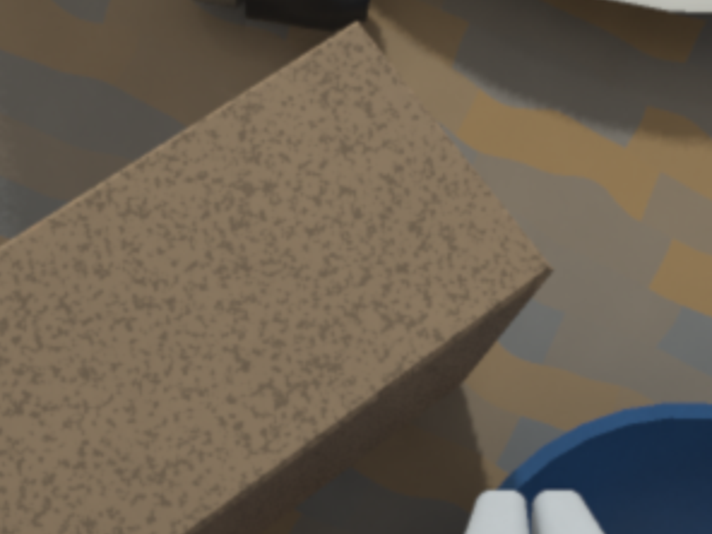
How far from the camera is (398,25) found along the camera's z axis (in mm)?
279

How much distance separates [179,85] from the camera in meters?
0.27

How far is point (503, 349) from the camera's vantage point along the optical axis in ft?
0.85

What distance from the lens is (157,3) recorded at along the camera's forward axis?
0.904 feet

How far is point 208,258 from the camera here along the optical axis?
6.81 inches

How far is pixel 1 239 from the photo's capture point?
25.7cm

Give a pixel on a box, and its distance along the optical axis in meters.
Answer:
(200, 340), 0.170 meters
